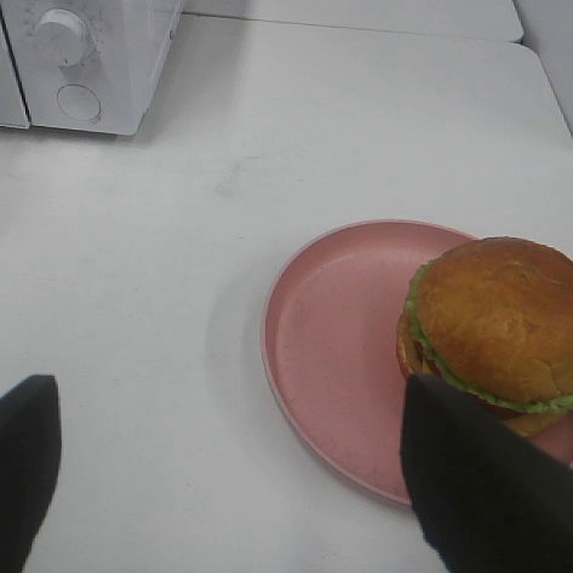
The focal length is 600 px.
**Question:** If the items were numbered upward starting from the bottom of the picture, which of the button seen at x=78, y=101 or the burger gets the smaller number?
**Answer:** The burger

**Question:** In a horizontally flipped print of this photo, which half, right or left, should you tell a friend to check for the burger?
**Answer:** Left

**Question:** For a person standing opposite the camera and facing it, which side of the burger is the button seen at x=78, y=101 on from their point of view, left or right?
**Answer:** Right

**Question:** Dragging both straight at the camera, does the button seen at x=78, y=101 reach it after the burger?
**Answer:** Yes

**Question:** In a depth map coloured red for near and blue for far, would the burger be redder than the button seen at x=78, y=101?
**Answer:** Yes

